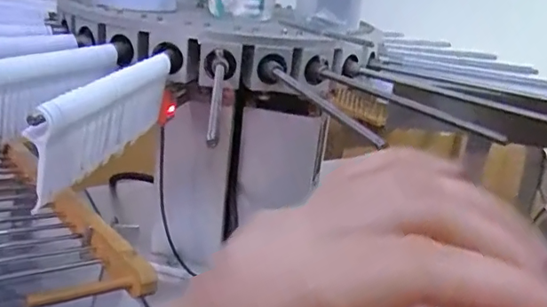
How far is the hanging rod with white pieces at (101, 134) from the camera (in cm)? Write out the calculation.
Edge pixels: (166, 52), (32, 212)
Actual size ≈ 16.5 cm
Size in pixels = √((166 - 32)² + (212 - 52)²) = 209 px
Focal length ≈ 530 px
Distance = focal length · actual size / size in pixels = 530 · 16.5 / 209 = 41.8 cm
